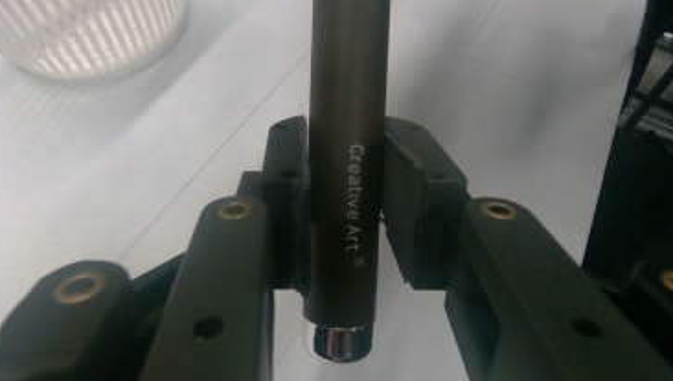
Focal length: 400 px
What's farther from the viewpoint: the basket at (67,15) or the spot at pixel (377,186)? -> basket at (67,15)
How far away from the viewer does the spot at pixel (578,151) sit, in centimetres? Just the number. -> 25
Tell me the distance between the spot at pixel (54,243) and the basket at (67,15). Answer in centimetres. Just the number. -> 12
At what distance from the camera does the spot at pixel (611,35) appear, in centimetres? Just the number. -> 32
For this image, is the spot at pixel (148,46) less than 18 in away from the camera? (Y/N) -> Y.
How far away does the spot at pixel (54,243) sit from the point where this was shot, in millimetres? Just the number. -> 191
